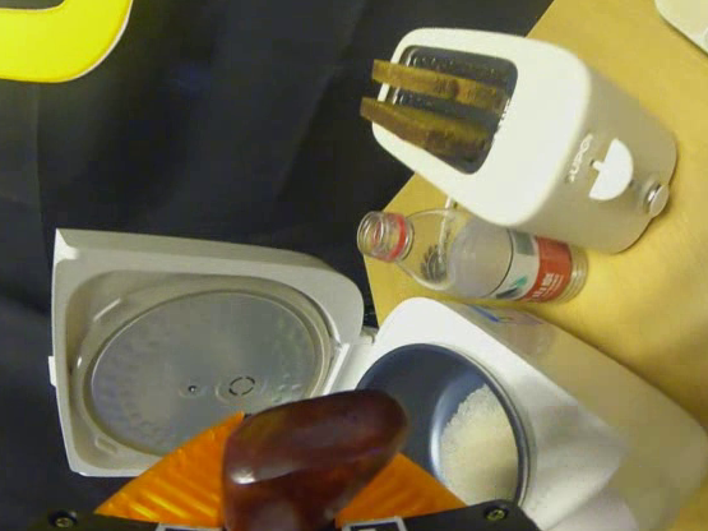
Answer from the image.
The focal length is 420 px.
Between the surface at [468, 246] and the surface at [287, 139], the more distant from the lens is the surface at [287, 139].
The depth at the surface at [331, 73] is 437 mm.
The range from the camera to the surface at [77, 161] is 450 mm.
